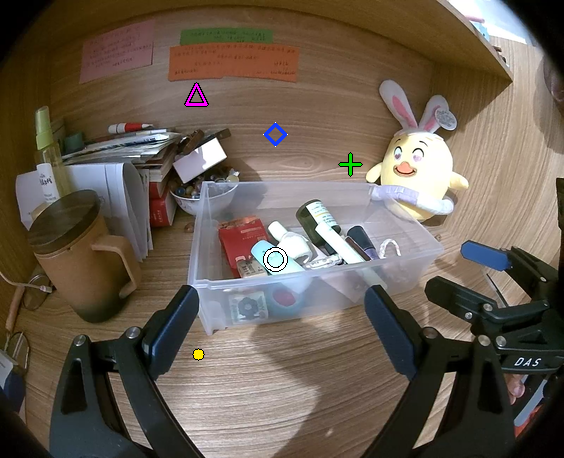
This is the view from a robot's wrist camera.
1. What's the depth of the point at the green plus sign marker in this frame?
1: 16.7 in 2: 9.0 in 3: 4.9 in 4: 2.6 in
1
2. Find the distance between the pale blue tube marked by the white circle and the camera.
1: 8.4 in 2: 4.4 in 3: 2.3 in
1
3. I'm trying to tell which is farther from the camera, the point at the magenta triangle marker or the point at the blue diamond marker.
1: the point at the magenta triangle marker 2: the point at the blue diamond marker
2
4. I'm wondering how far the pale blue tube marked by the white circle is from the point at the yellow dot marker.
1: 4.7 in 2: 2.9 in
1
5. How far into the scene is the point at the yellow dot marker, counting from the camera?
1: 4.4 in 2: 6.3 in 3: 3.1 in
2
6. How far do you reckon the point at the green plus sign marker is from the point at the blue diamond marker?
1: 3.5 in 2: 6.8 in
2
